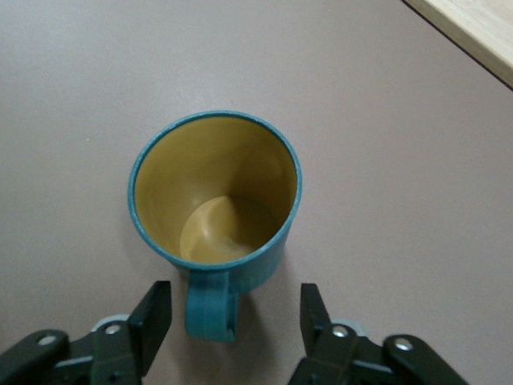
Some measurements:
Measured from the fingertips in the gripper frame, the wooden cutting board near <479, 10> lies 0.239m right, 0.224m up and 0.192m forward.
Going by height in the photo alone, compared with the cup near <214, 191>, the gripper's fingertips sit lower.
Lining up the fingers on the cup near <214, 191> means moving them 0.020m left and 0.050m up.
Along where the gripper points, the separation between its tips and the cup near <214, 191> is 0.084m.
